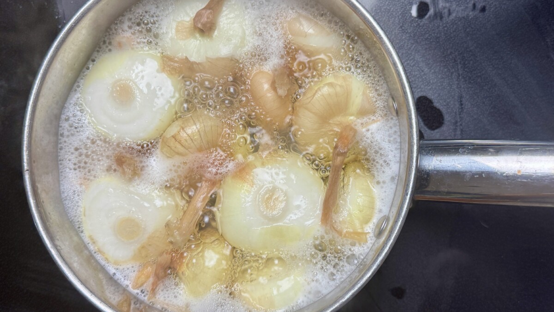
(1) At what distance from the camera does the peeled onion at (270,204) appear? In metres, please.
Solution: Roughly 0.242 m
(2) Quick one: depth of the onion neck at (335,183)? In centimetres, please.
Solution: Roughly 24.4 cm
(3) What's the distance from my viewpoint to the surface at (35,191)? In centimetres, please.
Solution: Roughly 24.0 cm
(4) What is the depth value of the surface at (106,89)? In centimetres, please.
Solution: Roughly 24.8 cm
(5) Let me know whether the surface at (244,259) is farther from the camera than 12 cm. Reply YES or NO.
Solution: YES
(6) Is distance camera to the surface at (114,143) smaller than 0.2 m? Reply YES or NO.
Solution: NO
